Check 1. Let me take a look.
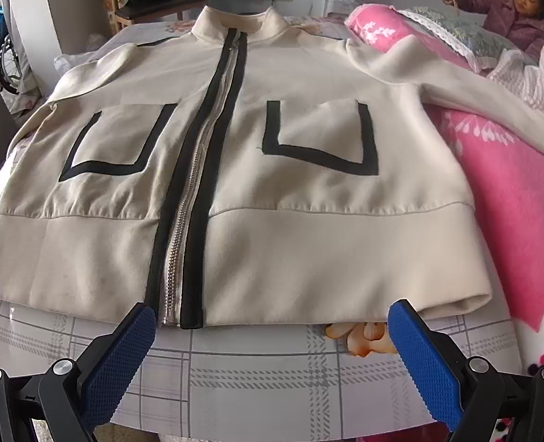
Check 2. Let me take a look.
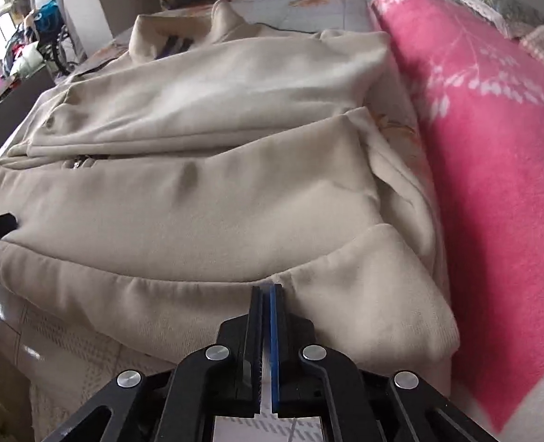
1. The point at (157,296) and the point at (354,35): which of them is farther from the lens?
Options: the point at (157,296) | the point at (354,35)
the point at (354,35)
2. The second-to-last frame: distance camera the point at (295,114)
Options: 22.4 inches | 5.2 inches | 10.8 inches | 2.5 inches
10.8 inches
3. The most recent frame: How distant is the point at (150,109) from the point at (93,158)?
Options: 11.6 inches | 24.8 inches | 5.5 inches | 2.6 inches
2.6 inches
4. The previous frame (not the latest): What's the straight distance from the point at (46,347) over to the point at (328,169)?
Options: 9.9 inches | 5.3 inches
9.9 inches
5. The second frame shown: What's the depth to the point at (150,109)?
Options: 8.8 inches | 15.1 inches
8.8 inches
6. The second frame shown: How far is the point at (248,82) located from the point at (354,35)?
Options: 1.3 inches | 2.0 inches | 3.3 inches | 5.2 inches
5.2 inches
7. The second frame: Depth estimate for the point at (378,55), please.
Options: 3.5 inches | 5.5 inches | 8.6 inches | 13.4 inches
8.6 inches
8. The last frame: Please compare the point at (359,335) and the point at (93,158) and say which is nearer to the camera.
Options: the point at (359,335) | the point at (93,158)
the point at (359,335)
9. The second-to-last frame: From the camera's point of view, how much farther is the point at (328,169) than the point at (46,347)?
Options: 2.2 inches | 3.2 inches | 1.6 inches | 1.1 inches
3.2 inches
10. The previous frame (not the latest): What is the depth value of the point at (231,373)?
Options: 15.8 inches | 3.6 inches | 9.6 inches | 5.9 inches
5.9 inches
